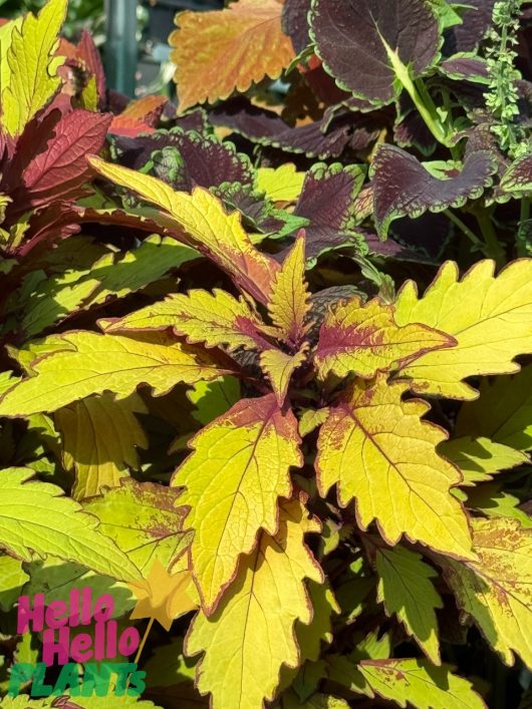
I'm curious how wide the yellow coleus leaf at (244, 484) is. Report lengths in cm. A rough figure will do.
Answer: 4cm
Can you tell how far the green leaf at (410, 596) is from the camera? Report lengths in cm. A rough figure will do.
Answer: 47cm
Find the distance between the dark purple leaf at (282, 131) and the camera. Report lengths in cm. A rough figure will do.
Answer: 65cm
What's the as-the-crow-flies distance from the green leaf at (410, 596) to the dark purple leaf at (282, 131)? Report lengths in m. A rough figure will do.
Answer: 0.28m
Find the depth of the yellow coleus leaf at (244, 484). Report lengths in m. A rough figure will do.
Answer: 0.43m
